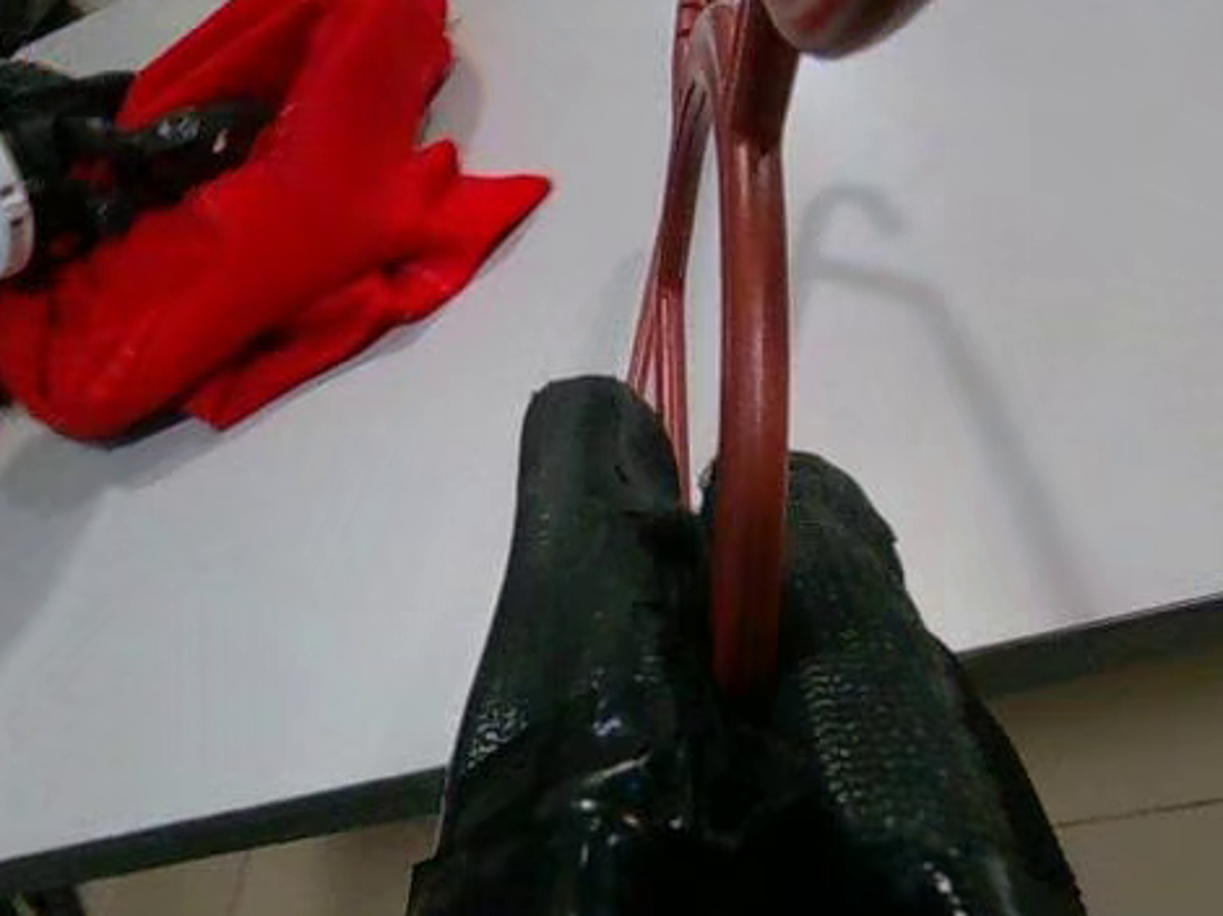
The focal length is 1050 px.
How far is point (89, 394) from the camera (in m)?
0.306
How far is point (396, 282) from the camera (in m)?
0.311
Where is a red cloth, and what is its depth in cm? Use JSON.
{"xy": [238, 292], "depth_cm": 30.7}
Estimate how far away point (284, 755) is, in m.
0.212
